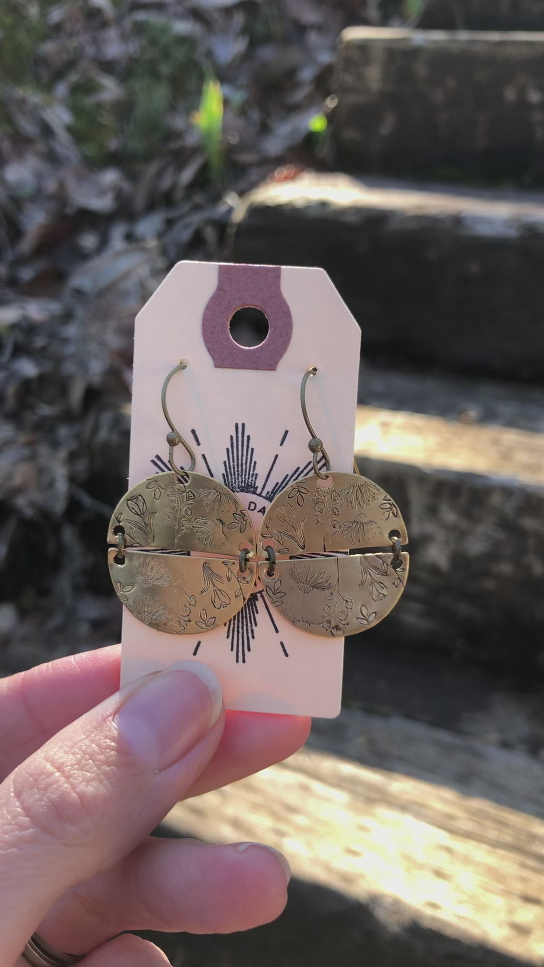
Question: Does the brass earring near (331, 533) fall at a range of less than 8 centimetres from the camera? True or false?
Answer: false

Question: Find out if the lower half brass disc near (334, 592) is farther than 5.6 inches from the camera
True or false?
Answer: true

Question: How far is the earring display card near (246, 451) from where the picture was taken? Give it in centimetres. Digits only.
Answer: 19.2

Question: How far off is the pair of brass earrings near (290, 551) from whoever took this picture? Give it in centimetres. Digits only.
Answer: 19.0

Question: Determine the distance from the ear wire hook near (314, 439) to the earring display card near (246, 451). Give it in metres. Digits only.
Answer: 0.015

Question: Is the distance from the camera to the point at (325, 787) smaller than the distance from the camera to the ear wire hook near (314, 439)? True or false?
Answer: false

